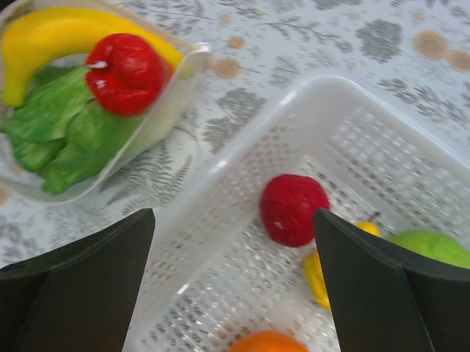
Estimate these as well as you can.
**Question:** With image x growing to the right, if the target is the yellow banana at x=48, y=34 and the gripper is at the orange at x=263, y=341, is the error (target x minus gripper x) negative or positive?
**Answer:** negative

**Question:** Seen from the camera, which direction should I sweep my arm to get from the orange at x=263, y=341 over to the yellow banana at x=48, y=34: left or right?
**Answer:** left

